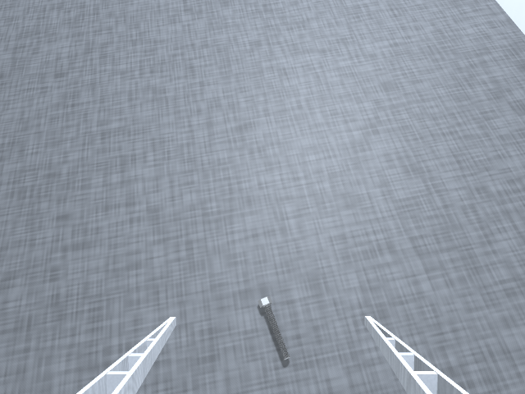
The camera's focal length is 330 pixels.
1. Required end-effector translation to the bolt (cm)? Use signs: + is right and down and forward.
(0.3, 2.7, 5.5)
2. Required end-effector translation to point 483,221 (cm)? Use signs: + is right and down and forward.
(16.1, -3.7, 9.4)
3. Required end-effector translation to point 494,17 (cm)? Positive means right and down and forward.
(23.9, -24.0, 20.8)
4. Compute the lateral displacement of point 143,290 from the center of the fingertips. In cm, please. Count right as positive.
-9.0
